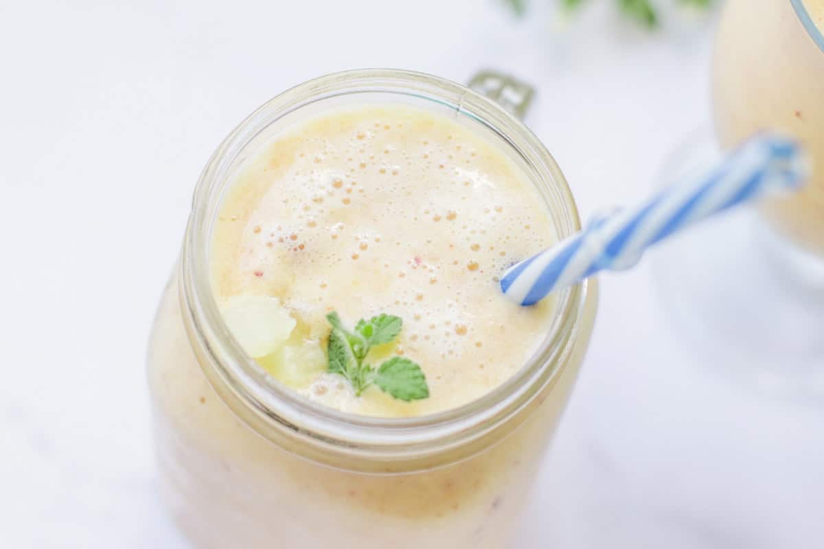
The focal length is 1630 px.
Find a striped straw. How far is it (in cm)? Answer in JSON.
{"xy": [656, 218], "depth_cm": 24.8}
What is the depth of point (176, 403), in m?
0.32
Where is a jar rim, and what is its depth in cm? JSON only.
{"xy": [322, 418], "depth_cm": 28.0}
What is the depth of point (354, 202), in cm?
31.9
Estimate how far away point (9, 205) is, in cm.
40.3
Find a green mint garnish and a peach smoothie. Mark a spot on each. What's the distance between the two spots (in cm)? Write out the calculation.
Green mint garnish: pixel (358, 350), depth ~ 29.3 cm
Peach smoothie: pixel (382, 252), depth ~ 31.2 cm
Gap in the image plane ~ 1.8 cm
Depth gap = 31.2 - 29.3 = 1.9 cm
Distance = sqrt(gap in the image plane**2 + depth gap**2) = sqrt(1.8**2 + 1.9**2) = 2.6 cm
